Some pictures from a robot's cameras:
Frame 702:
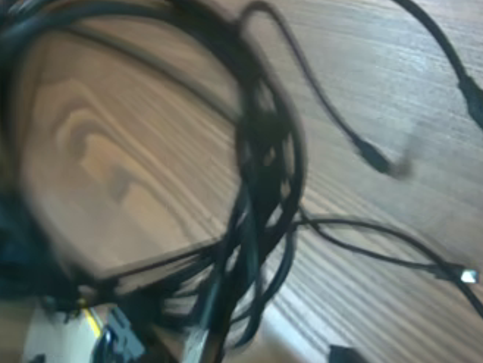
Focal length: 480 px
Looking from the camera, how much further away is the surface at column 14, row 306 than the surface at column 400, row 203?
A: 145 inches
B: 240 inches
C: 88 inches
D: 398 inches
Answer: C
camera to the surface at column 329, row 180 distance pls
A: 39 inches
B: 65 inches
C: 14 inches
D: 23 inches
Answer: C
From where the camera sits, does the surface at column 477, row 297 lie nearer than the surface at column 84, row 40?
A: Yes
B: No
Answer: A
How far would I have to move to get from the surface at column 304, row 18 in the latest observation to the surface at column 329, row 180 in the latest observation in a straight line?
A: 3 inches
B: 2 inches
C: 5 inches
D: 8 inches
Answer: C
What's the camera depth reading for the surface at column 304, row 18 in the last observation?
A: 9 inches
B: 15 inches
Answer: B
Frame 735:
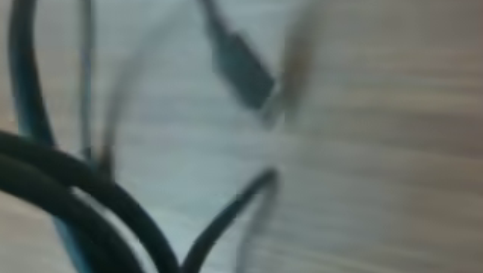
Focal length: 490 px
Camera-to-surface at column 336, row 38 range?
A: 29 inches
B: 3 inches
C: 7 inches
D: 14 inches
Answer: C
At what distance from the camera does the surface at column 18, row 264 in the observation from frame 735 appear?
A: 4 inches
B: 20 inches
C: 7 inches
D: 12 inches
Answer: D
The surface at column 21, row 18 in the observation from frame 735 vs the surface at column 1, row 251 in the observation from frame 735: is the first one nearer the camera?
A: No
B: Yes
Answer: B
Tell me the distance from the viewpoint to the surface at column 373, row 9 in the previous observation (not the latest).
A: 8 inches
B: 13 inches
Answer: B
